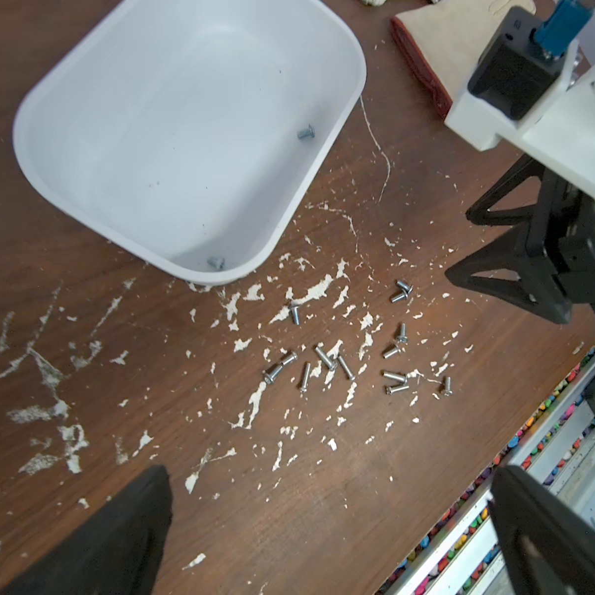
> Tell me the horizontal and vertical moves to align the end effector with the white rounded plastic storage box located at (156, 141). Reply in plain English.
Jog 13.9 cm to the left and 6.9 cm up.
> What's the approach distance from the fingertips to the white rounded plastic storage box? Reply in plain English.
Around 23.3 cm forward.
